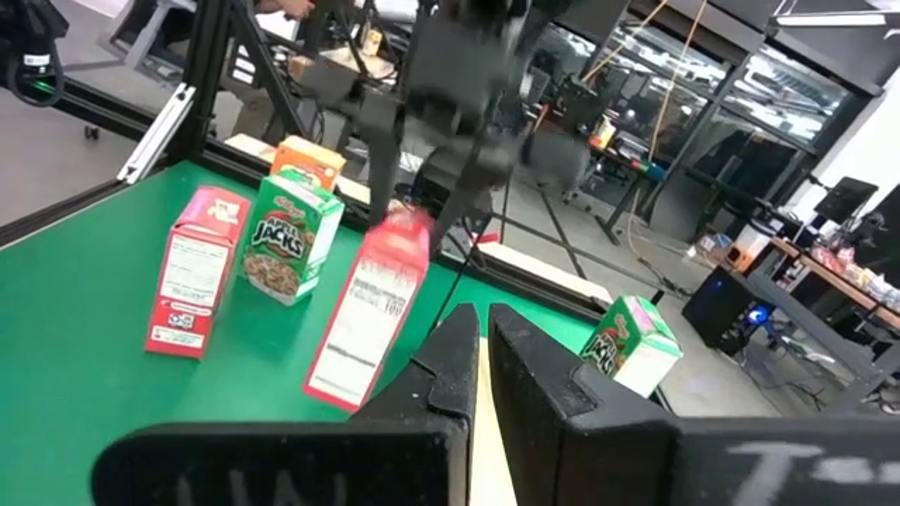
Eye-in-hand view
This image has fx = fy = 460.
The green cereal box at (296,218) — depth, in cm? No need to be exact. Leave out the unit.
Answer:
44
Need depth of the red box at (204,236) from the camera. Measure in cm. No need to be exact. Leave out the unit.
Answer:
32
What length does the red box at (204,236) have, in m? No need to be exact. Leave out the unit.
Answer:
0.14
